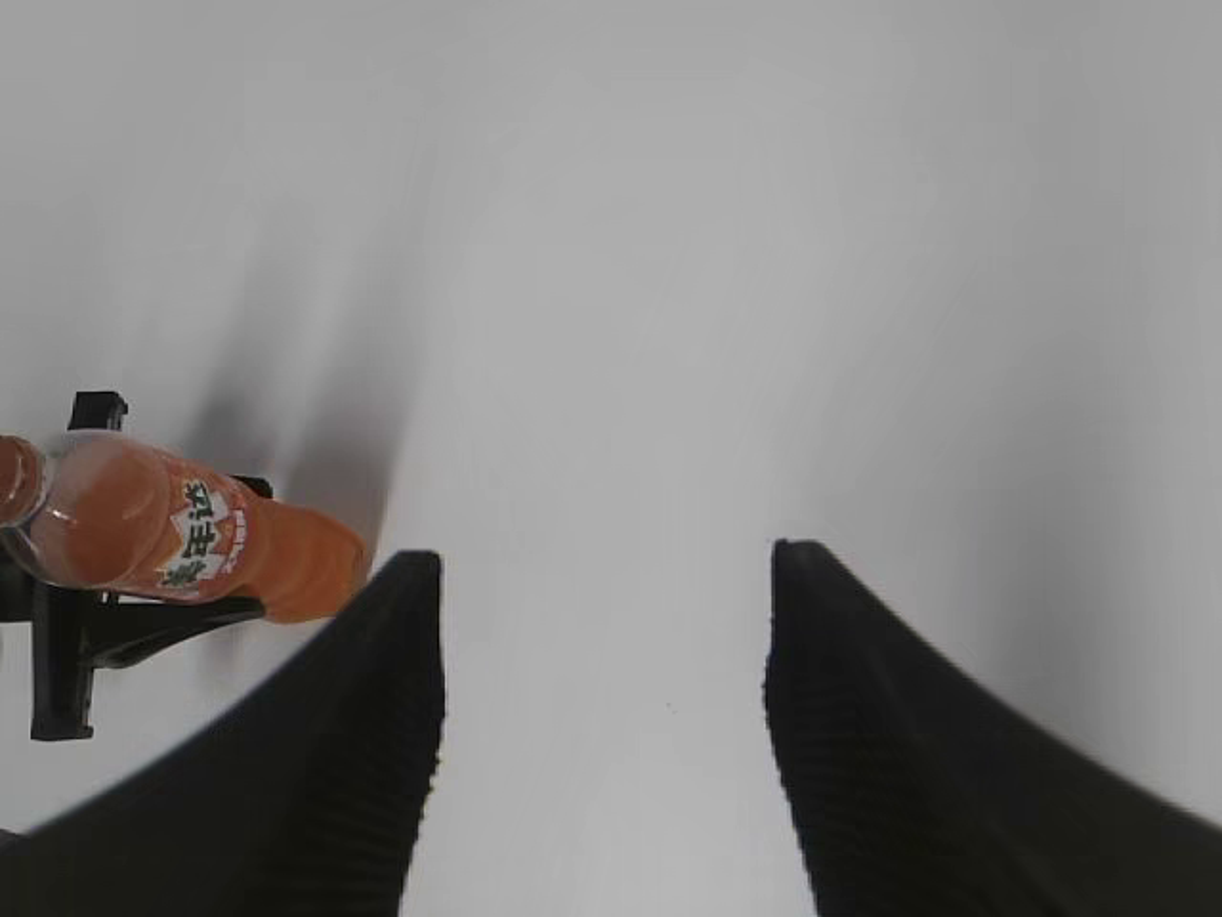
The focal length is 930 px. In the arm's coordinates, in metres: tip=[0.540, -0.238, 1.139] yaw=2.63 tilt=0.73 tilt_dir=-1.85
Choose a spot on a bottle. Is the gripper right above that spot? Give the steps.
Bottle: pixel (182, 533)
Going straight down, the gripper lands at: (741, 675)
Gap right in the image ≈ -0.213 m
Gap up in the image ≈ 0.056 m
Image right, in the arm's axes = (cos(yaw), sin(yaw)) = (cos(2.63), sin(2.63)) = (-0.872, 0.490)
Image up, in the arm's axes = (-sin(yaw), cos(yaw)) = (-0.490, -0.872)
Move = gap right × image right + gap up × image up = -0.213 × (-0.872, 0.490) + 0.056 × (-0.490, -0.872) = (0.158, -0.153) m
Target = tip + move = (0.540, -0.238) + (0.158, -0.153) = (0.698, -0.391) m
Length of the move = √(0.158² + (-0.153)²) = 0.220 m
Lined up (within 0.02 m)? 0.220 ≥ 0.02, so no
